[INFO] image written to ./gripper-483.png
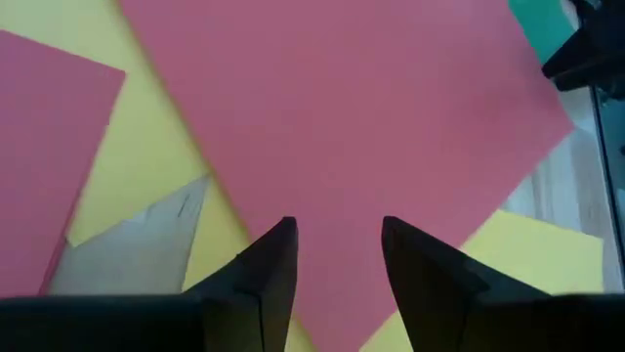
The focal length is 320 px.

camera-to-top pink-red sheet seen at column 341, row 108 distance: 17.5cm
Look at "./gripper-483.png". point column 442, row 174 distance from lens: 19.7cm
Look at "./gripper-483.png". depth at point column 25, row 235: 10.6cm
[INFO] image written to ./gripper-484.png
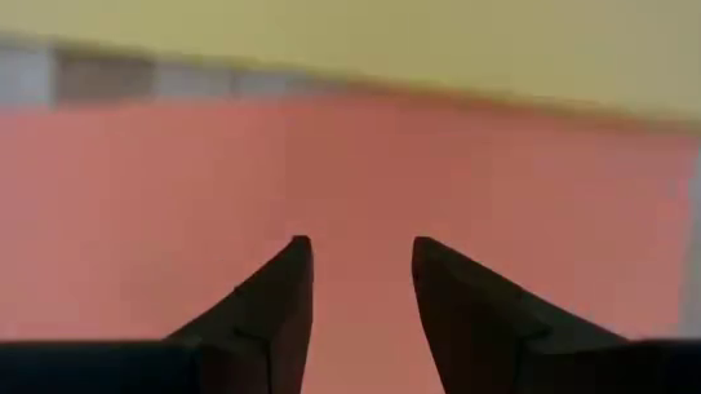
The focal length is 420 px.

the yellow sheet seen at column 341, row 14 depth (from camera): 12.8cm
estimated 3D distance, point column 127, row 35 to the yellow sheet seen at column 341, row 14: 6.7cm
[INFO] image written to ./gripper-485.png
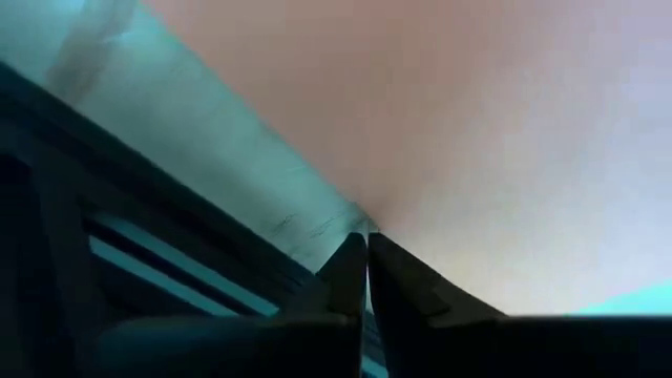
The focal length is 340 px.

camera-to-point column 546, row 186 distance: 11.4cm
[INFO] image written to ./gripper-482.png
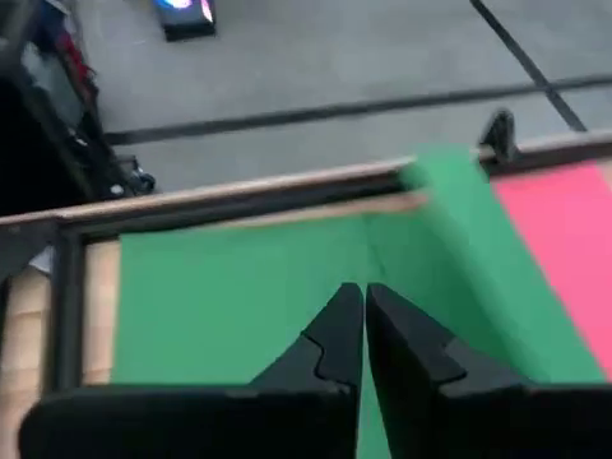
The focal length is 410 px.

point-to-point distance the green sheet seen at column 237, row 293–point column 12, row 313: 16.7cm
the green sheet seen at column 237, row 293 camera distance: 34.0cm
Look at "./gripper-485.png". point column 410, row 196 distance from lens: 11.3cm
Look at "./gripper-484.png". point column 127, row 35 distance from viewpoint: 12.5cm
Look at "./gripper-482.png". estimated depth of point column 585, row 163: 44.9cm
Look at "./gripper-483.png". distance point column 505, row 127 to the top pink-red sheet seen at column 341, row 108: 14.6cm
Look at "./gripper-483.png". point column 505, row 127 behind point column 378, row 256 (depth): 7.3cm
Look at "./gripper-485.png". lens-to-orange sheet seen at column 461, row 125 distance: 10.3cm
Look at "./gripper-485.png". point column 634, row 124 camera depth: 10.4cm
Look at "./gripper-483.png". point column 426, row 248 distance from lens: 7.9cm
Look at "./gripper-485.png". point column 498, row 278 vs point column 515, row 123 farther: Point column 498, row 278
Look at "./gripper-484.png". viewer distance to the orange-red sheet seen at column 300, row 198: 13.9cm
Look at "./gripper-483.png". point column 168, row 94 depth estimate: 14.0cm
